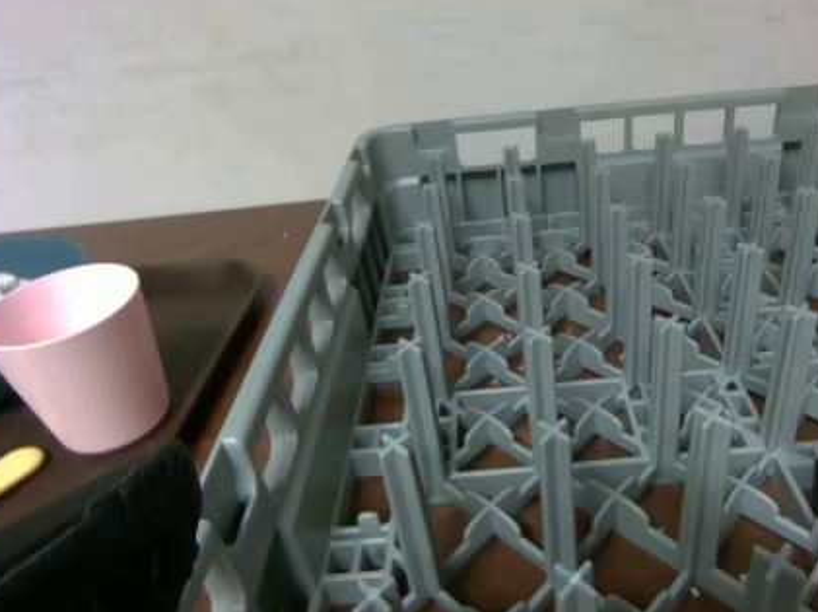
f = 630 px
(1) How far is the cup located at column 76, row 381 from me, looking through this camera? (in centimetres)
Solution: 31 centimetres.
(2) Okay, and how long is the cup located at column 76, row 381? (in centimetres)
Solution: 10 centimetres.
